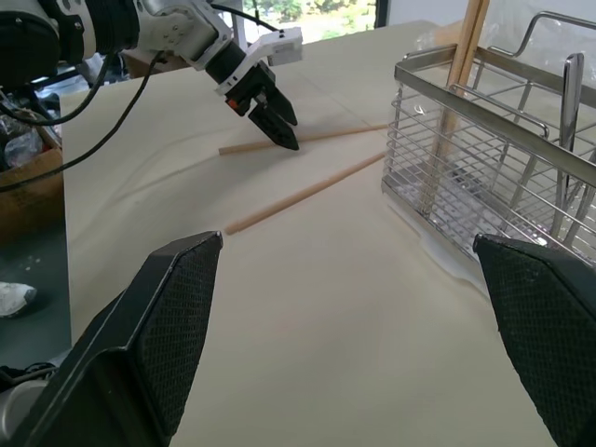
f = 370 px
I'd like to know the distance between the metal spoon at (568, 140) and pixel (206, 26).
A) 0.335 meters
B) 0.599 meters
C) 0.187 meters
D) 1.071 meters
A

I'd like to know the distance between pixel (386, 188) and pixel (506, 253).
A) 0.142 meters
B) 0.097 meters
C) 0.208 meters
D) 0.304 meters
D

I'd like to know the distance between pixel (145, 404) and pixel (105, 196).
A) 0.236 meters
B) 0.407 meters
B

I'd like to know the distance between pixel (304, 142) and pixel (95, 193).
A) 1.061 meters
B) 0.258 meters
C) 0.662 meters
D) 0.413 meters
B

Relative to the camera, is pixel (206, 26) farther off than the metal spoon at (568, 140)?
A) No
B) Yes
B

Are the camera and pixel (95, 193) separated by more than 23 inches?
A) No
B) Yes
A

